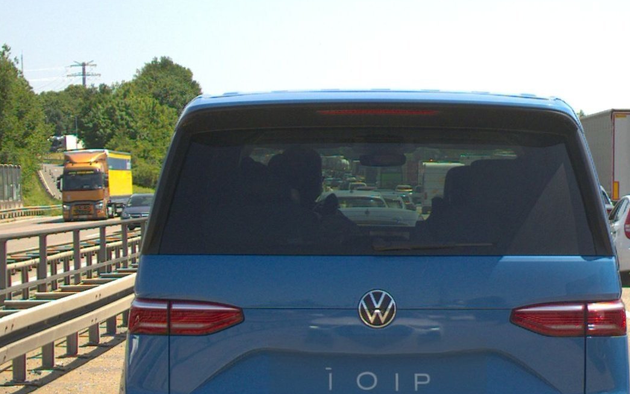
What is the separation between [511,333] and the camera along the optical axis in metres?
7.06

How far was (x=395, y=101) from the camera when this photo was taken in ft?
25.4

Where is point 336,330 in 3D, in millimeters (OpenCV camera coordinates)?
(74, 453, 7056)

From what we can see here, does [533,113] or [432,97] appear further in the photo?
[432,97]

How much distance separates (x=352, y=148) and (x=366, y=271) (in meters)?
0.43

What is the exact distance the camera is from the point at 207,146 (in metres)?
7.16

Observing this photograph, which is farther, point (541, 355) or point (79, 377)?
point (79, 377)

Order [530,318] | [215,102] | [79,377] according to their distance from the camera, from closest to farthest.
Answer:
[530,318] < [215,102] < [79,377]

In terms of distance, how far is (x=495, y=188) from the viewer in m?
7.18

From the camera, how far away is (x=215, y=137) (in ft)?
23.7

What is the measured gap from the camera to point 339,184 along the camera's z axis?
7.11m

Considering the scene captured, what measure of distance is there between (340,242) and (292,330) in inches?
14.1

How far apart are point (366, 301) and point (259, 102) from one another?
0.92 m

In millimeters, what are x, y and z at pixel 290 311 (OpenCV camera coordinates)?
(-83, 388, 7083)

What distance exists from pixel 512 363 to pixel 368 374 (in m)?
0.49

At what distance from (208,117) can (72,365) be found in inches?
386

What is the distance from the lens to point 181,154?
728cm

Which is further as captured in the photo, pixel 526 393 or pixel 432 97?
pixel 432 97

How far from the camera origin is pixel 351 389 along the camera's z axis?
23.3 feet

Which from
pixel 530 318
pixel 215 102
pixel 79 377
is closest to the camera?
pixel 530 318

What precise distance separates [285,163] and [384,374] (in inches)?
32.2

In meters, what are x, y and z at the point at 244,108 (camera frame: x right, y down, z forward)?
(-0.24, -0.31, 7.22)

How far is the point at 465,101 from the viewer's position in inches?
297
